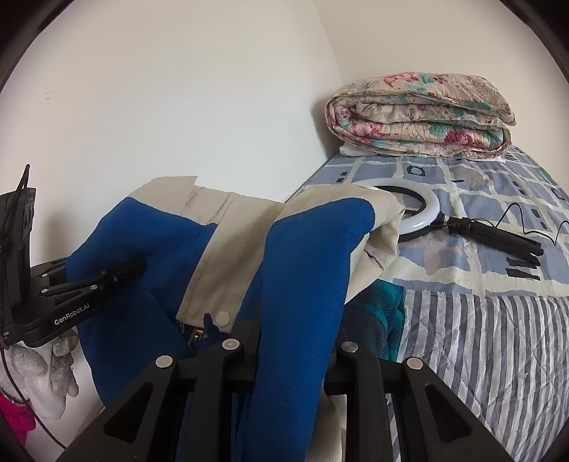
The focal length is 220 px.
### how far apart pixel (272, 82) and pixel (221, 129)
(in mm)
Approximately 254 mm.

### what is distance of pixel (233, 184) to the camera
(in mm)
477 mm or so.

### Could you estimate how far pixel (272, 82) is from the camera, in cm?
It's roughly 50.5 cm from the lens.

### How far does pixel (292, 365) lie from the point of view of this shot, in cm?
Somewhere near 6.2 cm.

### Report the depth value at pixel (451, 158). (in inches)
Estimated at 22.4 in.

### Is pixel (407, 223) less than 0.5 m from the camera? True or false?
true

